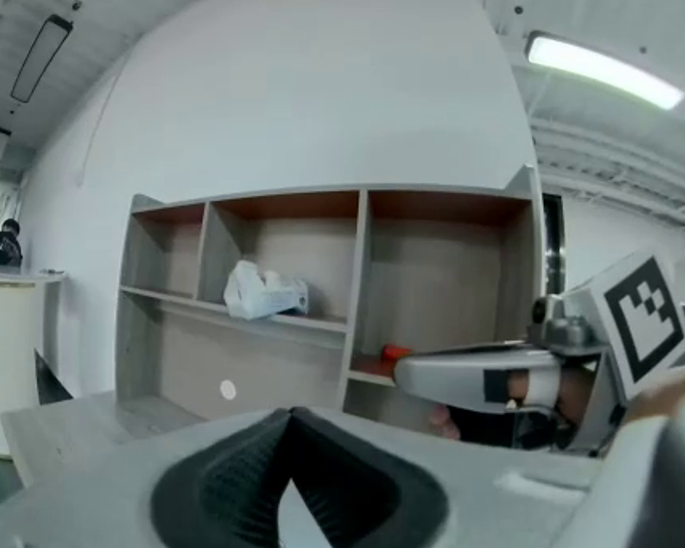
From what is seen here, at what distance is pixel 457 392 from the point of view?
0.13 m

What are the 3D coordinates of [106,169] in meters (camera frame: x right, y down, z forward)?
(-1.103, -0.549, 0.796)

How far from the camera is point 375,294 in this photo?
473 millimetres

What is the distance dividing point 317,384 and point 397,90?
702mm

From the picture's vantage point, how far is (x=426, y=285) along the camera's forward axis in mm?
457

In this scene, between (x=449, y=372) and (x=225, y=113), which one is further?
(x=225, y=113)

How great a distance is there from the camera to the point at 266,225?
54.1 cm

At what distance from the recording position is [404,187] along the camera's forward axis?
0.35m

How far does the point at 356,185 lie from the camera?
1.205ft

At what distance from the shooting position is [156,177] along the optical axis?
2.231ft

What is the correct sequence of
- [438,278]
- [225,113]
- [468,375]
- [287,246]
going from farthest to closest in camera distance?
[225,113], [287,246], [438,278], [468,375]

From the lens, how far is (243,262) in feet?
1.18

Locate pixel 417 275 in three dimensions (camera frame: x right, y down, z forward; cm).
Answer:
(14.2, 0.2, 46.3)

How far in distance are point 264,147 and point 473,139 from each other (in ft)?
1.63

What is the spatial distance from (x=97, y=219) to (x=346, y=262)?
1175 millimetres

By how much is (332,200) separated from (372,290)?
0.607ft

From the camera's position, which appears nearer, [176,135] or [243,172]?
[243,172]

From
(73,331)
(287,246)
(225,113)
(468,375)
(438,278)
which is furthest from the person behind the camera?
(73,331)

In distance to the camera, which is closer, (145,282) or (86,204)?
(145,282)

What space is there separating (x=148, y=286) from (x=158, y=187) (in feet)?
1.23

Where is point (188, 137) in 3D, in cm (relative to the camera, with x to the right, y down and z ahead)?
(-49.7, -48.1, 66.6)

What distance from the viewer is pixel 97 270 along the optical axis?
0.72 metres

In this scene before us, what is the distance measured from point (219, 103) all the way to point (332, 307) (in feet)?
2.48
